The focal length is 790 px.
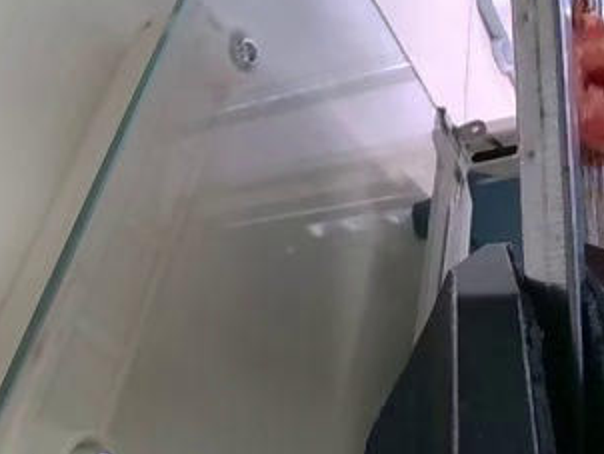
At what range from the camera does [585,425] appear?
6.6 centimetres

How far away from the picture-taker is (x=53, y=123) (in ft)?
0.571

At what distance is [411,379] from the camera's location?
0.220ft

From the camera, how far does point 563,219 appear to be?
0.244 ft

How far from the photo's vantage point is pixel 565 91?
76 millimetres

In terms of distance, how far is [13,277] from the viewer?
0.156 metres

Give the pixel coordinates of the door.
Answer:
[219,251]

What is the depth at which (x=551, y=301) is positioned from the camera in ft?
0.234

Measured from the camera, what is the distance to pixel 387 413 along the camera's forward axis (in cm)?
6.6
